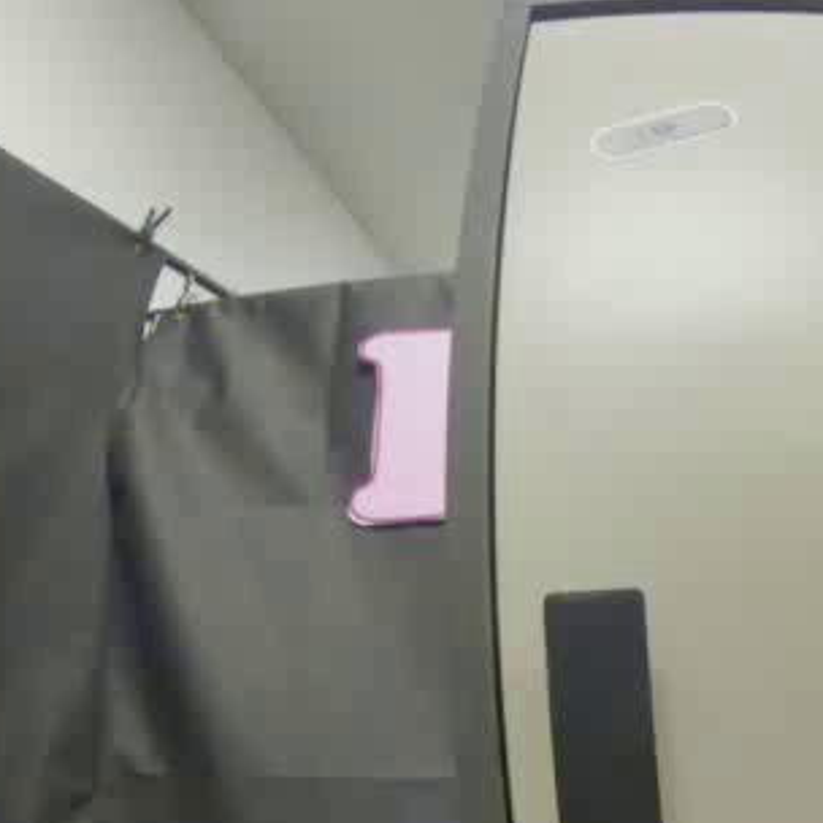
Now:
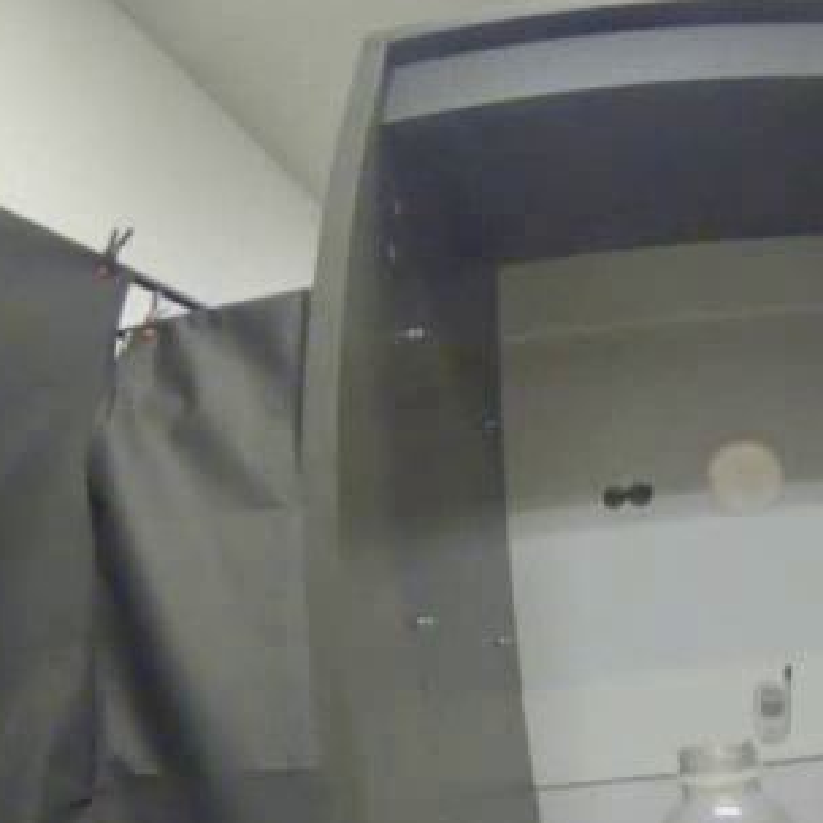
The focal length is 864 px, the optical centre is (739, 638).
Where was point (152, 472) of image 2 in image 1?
[177, 460]
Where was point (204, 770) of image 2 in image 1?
[215, 767]
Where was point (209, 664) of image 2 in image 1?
[227, 661]
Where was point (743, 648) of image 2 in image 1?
hidden
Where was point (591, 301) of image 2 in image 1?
hidden
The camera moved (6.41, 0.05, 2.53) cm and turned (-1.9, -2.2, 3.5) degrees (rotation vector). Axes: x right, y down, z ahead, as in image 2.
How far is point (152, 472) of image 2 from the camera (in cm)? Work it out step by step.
In image 1: (177, 460)
Lens distortion: too large to triangulate
Depth by eye ≈ 94.7 cm
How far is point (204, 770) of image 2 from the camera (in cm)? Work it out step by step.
In image 1: (215, 767)
Lens distortion: too large to triangulate
Depth by eye ≈ 86.3 cm
